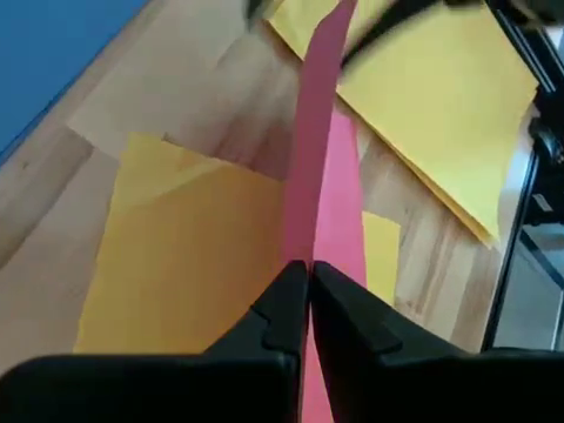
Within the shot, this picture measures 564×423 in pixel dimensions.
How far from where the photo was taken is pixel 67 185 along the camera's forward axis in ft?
0.64

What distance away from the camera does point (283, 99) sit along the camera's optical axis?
10.96 inches

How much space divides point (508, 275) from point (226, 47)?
1.255 feet

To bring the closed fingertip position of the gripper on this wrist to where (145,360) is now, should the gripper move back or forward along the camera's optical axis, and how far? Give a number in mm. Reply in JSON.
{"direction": "back", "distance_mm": 76}

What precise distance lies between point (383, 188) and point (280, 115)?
11.6 cm

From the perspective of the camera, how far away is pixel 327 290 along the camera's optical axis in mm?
84

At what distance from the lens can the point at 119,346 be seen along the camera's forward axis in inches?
8.02

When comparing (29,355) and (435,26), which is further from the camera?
(435,26)

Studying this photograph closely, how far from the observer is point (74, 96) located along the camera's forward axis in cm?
20.2

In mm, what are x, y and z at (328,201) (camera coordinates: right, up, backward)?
(34, 7, -285)

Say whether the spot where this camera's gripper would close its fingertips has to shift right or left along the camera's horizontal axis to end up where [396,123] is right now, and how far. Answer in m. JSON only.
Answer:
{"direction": "right", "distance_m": 0.094}

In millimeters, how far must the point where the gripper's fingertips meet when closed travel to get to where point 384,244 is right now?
228

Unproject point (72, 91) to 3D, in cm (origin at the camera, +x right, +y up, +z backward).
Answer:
(-11.2, 6.4, -20.1)

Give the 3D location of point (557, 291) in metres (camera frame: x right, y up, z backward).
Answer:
(1.560, -0.456, -2.150)

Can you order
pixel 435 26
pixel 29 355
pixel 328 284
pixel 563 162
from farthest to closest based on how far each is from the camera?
1. pixel 563 162
2. pixel 435 26
3. pixel 29 355
4. pixel 328 284

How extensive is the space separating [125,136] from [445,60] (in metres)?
0.34

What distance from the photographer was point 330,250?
0.921ft

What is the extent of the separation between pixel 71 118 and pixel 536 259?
240.2 centimetres

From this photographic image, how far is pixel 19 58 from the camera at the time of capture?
0.19m

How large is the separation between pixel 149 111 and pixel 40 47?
0.201ft

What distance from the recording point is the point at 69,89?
20.1 cm

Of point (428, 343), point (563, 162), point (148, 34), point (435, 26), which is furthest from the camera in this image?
point (563, 162)

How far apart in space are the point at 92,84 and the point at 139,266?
10.4cm

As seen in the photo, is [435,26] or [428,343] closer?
[428,343]

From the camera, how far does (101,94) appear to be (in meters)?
0.21

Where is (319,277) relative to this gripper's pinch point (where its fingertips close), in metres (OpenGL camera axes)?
(0.000, 0.004, 0.019)
